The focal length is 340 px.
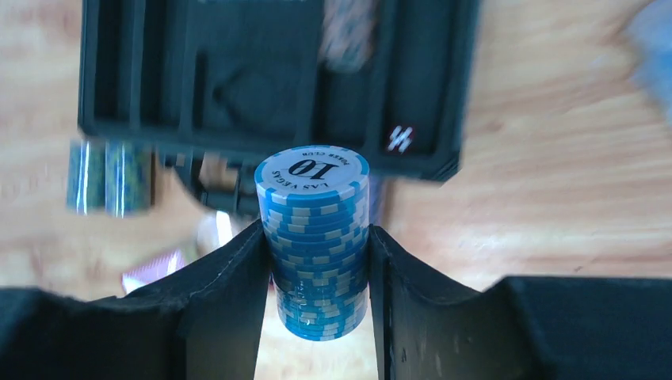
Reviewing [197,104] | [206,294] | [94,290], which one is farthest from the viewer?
[94,290]

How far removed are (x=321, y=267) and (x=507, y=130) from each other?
0.22m

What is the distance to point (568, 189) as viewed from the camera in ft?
0.86

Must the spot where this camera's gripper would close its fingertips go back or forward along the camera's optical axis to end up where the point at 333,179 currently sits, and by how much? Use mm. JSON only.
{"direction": "back", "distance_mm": 36}

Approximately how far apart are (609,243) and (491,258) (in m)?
0.09

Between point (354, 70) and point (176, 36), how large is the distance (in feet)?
0.56

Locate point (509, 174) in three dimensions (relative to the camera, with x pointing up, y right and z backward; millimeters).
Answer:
(11, 141, -271)

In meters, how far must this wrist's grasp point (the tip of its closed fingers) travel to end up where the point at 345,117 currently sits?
0.14

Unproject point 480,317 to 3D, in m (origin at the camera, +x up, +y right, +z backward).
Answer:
(-0.016, 0.018, -0.041)

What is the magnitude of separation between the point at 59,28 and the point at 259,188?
418mm

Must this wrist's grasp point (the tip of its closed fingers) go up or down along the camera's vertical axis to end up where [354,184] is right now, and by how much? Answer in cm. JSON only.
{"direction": "up", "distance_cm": 1.9}

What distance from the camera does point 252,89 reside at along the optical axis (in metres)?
0.28

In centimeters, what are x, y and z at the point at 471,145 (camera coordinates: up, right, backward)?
(3.5, 11.3, -27.6)

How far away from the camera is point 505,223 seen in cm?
27.4

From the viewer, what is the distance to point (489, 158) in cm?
27.4

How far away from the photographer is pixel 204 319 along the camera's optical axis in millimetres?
71

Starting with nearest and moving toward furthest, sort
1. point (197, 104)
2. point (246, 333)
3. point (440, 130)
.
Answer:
1. point (246, 333)
2. point (440, 130)
3. point (197, 104)

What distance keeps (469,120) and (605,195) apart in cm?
11.6

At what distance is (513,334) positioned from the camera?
0.111ft

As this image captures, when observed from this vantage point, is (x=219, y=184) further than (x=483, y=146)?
Yes

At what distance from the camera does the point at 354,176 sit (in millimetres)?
114

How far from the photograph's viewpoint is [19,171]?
399 mm

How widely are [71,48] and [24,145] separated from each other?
0.13 m

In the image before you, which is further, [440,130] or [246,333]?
[440,130]

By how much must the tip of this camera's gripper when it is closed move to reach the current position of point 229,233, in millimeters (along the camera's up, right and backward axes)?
(-26, -94, -179)

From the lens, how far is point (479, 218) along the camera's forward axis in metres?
0.28

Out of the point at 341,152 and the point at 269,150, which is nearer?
the point at 341,152
